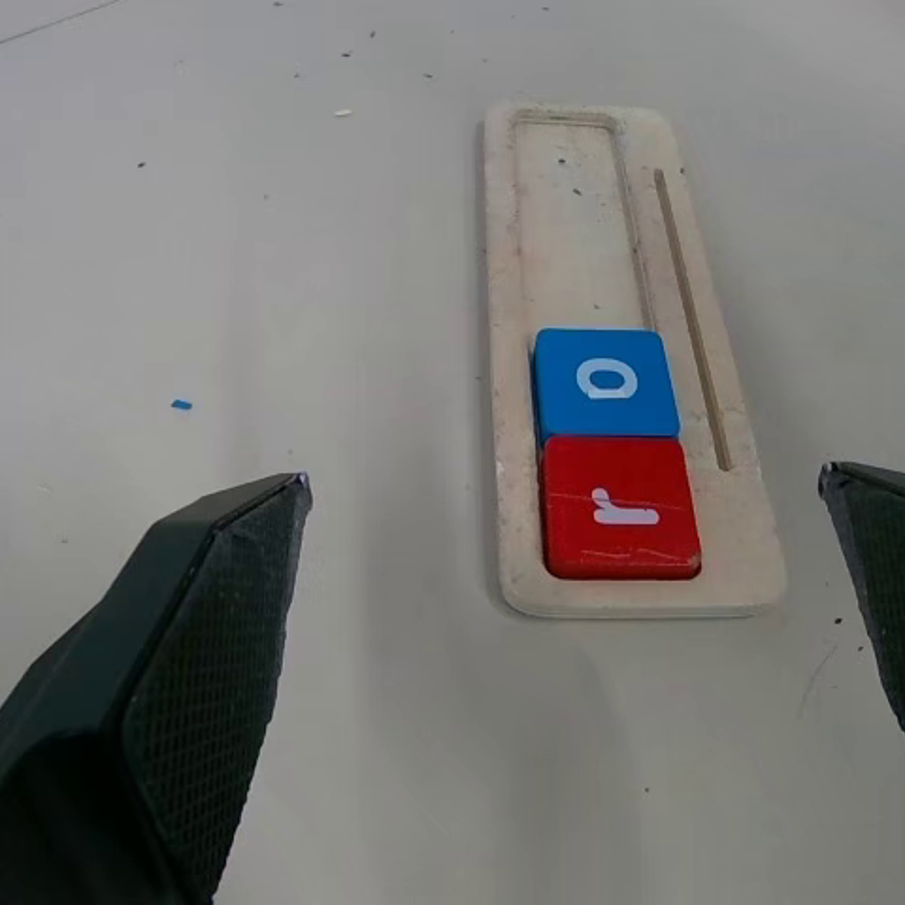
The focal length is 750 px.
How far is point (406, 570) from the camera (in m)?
0.17
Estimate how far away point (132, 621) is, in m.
0.06
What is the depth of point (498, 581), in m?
0.16
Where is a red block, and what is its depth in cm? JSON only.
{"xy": [615, 491], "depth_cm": 16.4}
